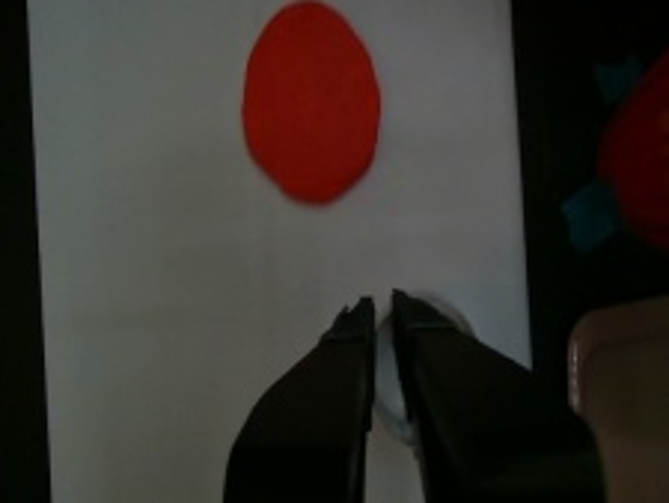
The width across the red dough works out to 0.07 meters.
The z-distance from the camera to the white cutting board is 0.26 meters.
